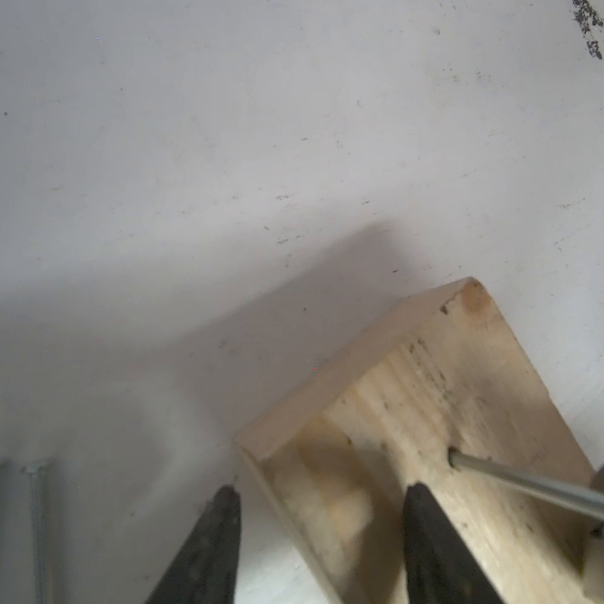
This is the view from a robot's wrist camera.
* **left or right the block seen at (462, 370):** Right.
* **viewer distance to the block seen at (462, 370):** 11 cm.
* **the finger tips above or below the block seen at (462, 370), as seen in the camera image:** Below.
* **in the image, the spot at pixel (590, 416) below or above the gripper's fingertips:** Above.
